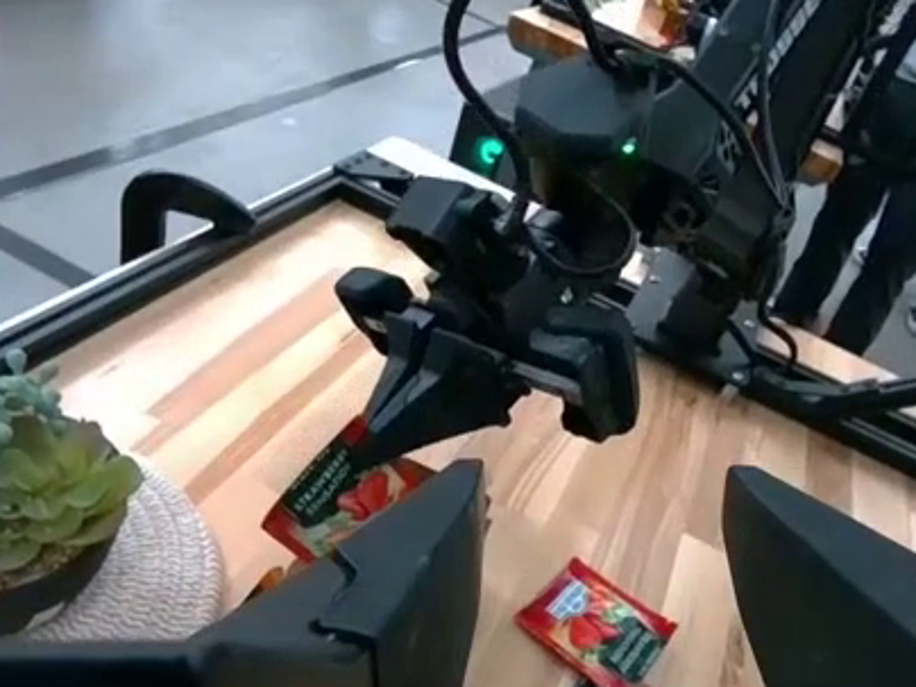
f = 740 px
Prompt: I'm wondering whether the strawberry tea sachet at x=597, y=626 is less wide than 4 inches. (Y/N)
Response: Y

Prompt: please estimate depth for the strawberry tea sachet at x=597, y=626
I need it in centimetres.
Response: 42.0

